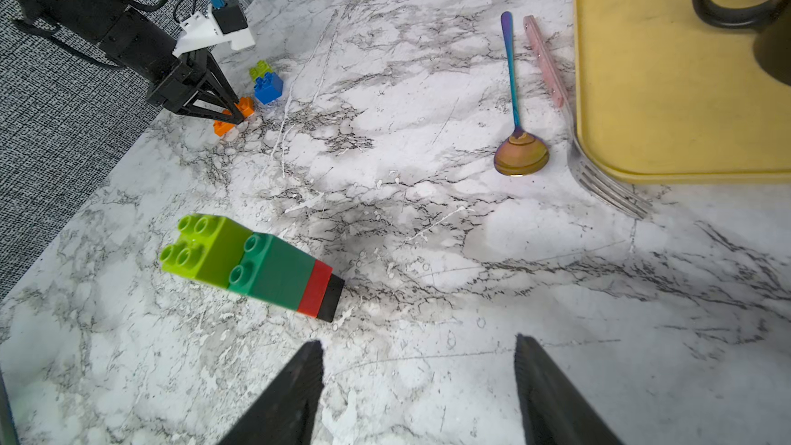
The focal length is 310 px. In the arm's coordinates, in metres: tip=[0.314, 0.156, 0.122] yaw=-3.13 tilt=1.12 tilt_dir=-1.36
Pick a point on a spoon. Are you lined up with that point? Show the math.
Spoon: at (522, 153)
Spot straight below the gripper: (488, 389)
Error right in the image ≈ 0.048 m
Error up in the image ≈ 0.136 m
Image right, in the arm's axes = (cos(yaw), sin(yaw)) = (cos(-3.13), sin(-3.13)) = (-1.000, -0.012)
Image up, in the arm's axes = (-sin(yaw), cos(yaw)) = (0.012, -1.000)
Move = error right * image right + error up * image up = 0.048 * (-1.000, -0.012) + 0.136 * (0.012, -1.000) = (-0.046, -0.137) m
New position = tip + move = (0.314, 0.156) + (-0.046, -0.137) = (0.268, 0.019) m
Distance to move = sqrt((-0.046)^2 + (-0.137)^2) = 0.145 m
Lined up (within 0.02 m)? 0.145 >= 0.02, so no
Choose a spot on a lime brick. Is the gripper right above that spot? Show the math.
Lime brick: at (206, 252)
Spot straight below the gripper: (488, 389)
Error right in the image ≈ -0.114 m
Error up in the image ≈ 0.050 m
Image right, in the arm's axes = (cos(yaw), sin(yaw)) = (cos(-3.13), sin(-3.13)) = (-1.000, -0.012)
Image up, in the arm's axes = (-sin(yaw), cos(yaw)) = (0.012, -1.000)
Move = error right * image right + error up * image up = -0.114 * (-1.000, -0.012) + 0.050 * (0.012, -1.000) = (0.115, -0.049) m
New position = tip + move = (0.314, 0.156) + (0.115, -0.049) = (0.429, 0.107) m
Distance to move = sqrt(0.115^2 + (-0.049)^2) = 0.125 m
Lined up (within 0.02 m)? 0.125 >= 0.02, so no
